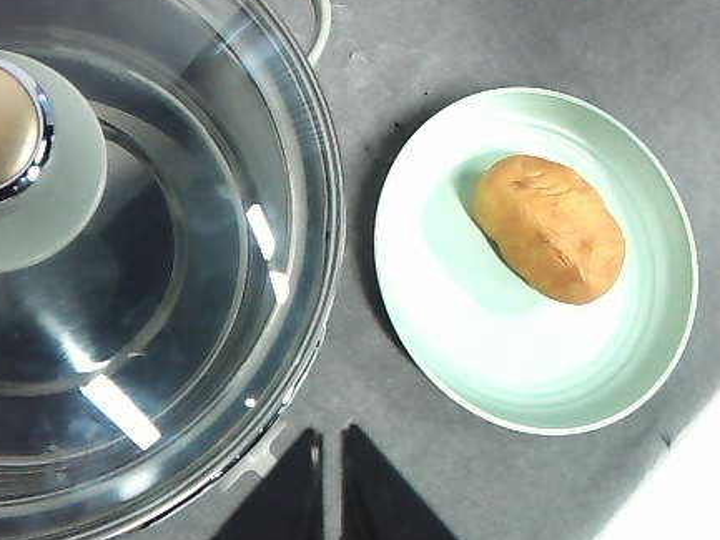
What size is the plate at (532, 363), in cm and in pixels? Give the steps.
Actual size ≈ 20.4 cm
Edges: (457, 103), (615, 420)
Size in the image = √((615 - 457)² + (420 - 103)²) = 354 px
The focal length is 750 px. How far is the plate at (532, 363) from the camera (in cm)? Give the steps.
Distance from the camera = focal length · actual size / size in the image = 750 · 20.4 / 354 = 43.2 cm
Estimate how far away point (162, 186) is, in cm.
37.6
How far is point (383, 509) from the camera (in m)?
0.083
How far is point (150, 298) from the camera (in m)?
0.369
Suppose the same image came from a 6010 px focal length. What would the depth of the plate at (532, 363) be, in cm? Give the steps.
Distance from the camera = focal length · actual size / size in the image = 6010 · 20.4 / 354 = 346.3 cm
